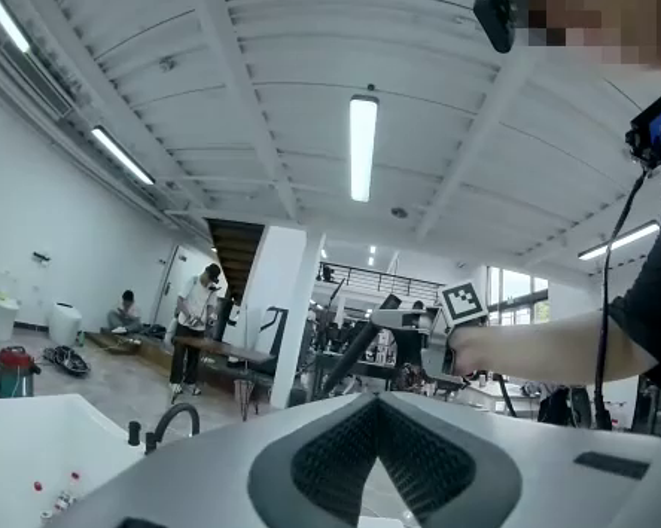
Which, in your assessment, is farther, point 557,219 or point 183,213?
point 183,213

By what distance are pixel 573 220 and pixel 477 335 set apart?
3287mm

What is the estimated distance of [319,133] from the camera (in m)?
2.128

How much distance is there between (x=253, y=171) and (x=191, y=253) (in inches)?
145.60

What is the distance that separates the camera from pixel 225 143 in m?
2.537

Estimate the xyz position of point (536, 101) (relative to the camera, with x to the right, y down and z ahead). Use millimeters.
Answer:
(1426, -1265, 1029)

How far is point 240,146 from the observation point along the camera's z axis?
255.5cm

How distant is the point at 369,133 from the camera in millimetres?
1586

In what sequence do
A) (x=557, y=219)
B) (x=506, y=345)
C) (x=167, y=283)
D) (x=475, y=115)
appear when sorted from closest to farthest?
(x=506, y=345), (x=475, y=115), (x=557, y=219), (x=167, y=283)

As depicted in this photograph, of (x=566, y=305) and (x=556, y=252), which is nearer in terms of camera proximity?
(x=556, y=252)

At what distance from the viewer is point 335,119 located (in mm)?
1920

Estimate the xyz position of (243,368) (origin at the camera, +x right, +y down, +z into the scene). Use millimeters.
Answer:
(-1432, 1619, 3330)

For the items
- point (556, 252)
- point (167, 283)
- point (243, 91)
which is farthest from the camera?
point (167, 283)

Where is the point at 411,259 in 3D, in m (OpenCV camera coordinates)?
(1.980, -0.130, 5.252)

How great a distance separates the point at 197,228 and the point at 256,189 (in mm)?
2449

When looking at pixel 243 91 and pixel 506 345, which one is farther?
pixel 243 91

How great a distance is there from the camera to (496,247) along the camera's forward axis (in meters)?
3.101

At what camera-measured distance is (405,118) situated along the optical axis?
168.4cm

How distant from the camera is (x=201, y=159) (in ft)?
9.582

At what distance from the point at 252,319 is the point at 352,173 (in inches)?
109.71

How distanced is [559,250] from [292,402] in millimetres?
4405

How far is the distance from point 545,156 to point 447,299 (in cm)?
228.2

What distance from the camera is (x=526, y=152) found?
144.7 cm
